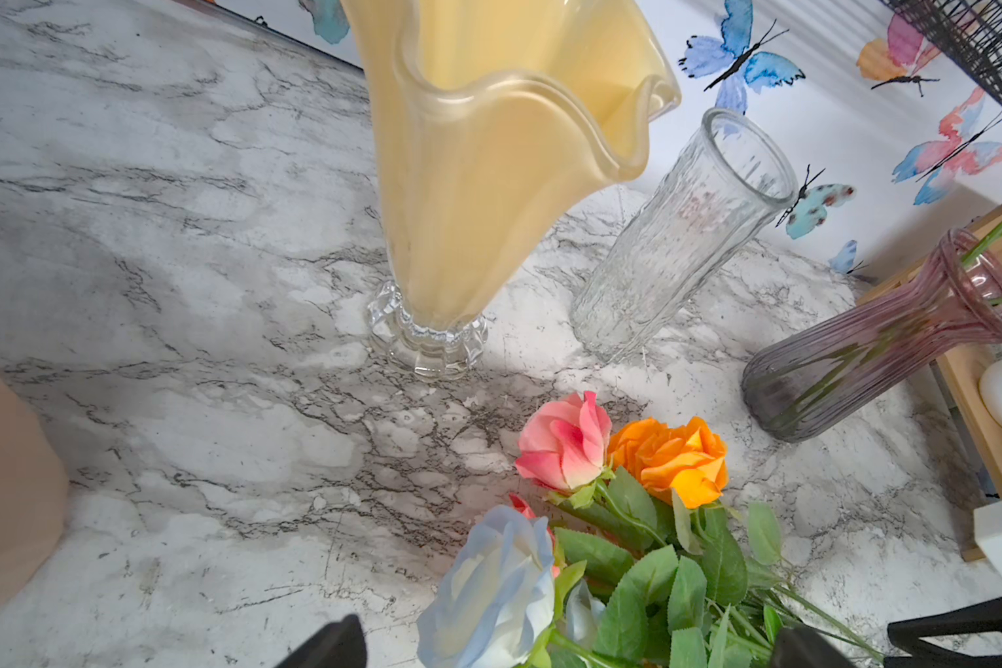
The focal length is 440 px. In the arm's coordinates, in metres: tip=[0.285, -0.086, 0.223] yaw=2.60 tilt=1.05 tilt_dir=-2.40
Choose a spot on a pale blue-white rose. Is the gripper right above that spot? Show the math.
Pale blue-white rose: pixel (490, 593)
Spot straight below the gripper: (451, 654)
Offset right in the image: about 0.012 m
Offset up in the image: about 0.021 m
Image right, in the arm's axes = (cos(yaw), sin(yaw)) = (cos(2.60), sin(2.60)) = (-0.857, 0.516)
Image up, in the arm's axes = (-sin(yaw), cos(yaw)) = (-0.516, -0.857)
Move = offset right * image right + offset up * image up = 0.012 * (-0.857, 0.516) + 0.021 * (-0.516, -0.857) = (-0.021, -0.012) m
New position = tip + move = (0.285, -0.086) + (-0.021, -0.012) = (0.264, -0.098) m
Distance to move = sqrt((-0.021)^2 + (-0.012)^2) = 0.024 m
Lined up (within 0.02 m)? 0.024 >= 0.02, so no
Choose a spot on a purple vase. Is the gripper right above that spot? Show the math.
Purple vase: pixel (884, 337)
Spot straight below the gripper: (451, 654)
Offset right in the image: about 0.320 m
Offset up in the image: about 0.216 m
Image right, in the arm's axes = (cos(yaw), sin(yaw)) = (cos(2.60), sin(2.60)) = (-0.857, 0.516)
Image up, in the arm's axes = (-sin(yaw), cos(yaw)) = (-0.516, -0.857)
Move = offset right * image right + offset up * image up = 0.320 * (-0.857, 0.516) + 0.216 * (-0.516, -0.857) = (-0.386, -0.020) m
New position = tip + move = (0.285, -0.086) + (-0.386, -0.020) = (-0.101, -0.106) m
Distance to move = sqrt((-0.386)^2 + (-0.020)^2) = 0.387 m
Lined up (within 0.02 m)? 0.387 >= 0.02, so no
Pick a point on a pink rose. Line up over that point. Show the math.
Pink rose: pixel (567, 441)
Spot straight below the gripper: (451, 654)
Offset right in the image: about 0.057 m
Offset up in the image: about 0.102 m
Image right, in the arm's axes = (cos(yaw), sin(yaw)) = (cos(2.60), sin(2.60)) = (-0.857, 0.516)
Image up, in the arm's axes = (-sin(yaw), cos(yaw)) = (-0.516, -0.857)
Move = offset right * image right + offset up * image up = 0.057 * (-0.857, 0.516) + 0.102 * (-0.516, -0.857) = (-0.101, -0.058) m
New position = tip + move = (0.285, -0.086) + (-0.101, -0.058) = (0.184, -0.144) m
Distance to move = sqrt((-0.101)^2 + (-0.058)^2) = 0.116 m
Lined up before the move (within 0.02 m)? 0.116 >= 0.02, so no
